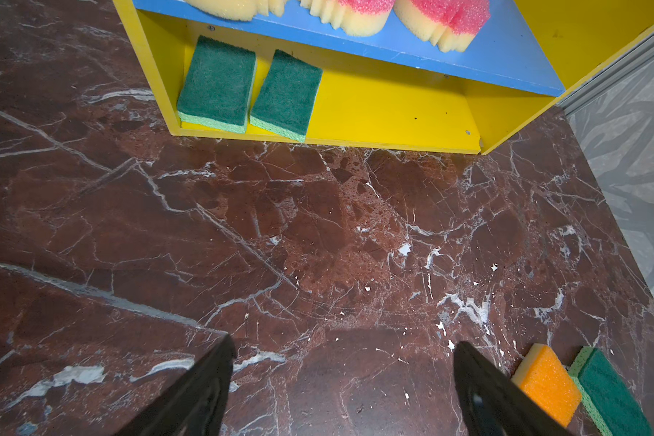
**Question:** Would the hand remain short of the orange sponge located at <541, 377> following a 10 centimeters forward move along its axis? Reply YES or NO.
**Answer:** YES.

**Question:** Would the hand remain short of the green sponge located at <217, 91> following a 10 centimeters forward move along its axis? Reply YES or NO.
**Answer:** YES.

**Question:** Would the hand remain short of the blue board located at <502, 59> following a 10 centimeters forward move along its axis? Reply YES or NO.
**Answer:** YES.

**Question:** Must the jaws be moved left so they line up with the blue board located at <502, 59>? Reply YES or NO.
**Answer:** NO.

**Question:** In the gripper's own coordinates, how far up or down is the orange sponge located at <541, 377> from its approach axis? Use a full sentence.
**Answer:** For the arm to point straight at the orange sponge located at <541, 377>, its up/down shift in the end effector's frame is 22.4 centimeters down.

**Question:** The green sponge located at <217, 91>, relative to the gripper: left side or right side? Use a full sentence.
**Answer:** To bring the tool in line with the green sponge located at <217, 91>, nudge it left.

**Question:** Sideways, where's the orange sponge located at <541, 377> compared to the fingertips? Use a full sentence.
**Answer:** The left/right gap between the gripper fingers and the orange sponge located at <541, 377> measures 25.7 centimeters to the right.

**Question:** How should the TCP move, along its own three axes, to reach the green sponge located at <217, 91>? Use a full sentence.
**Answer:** Measured from the fingertips in the gripper's frame, the green sponge located at <217, 91> lies 14.5 centimeters to the left, 8.2 centimeters up and 26.3 centimeters forward.

